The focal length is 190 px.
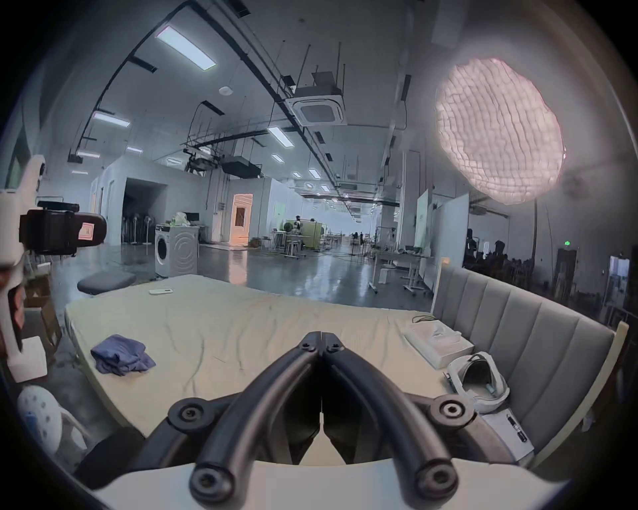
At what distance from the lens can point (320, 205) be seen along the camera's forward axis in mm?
7448

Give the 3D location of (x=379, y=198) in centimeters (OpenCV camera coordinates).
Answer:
(243.2, -229.1, 712.4)

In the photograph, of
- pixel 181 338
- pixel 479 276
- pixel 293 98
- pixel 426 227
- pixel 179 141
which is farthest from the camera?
pixel 179 141

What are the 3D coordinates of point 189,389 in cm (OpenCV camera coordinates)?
(-35.3, 36.7, 34.6)

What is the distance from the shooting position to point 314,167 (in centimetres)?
748.9

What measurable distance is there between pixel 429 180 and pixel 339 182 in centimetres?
375.8

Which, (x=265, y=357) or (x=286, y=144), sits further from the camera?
(x=286, y=144)

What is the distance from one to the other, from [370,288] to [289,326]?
111.60 inches

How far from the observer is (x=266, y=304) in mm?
1057

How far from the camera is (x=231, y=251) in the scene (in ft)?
19.356

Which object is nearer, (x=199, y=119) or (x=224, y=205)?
(x=199, y=119)

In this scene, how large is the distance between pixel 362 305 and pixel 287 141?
4558 mm

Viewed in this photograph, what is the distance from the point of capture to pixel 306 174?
7.674 m

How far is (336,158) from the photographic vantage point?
760.0 centimetres

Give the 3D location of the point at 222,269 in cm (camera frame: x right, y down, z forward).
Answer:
(-208.2, 31.5, 372.4)

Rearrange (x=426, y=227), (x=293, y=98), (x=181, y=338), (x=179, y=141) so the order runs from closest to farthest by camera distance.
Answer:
(x=181, y=338)
(x=293, y=98)
(x=426, y=227)
(x=179, y=141)

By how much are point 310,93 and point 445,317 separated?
3635 mm

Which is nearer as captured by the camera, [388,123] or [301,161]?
[388,123]

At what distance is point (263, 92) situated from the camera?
157.13 inches

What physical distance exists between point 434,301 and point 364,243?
19.725 feet

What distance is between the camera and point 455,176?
17.393 feet

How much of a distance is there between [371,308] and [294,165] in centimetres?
765.7

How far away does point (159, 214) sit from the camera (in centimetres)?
521.0
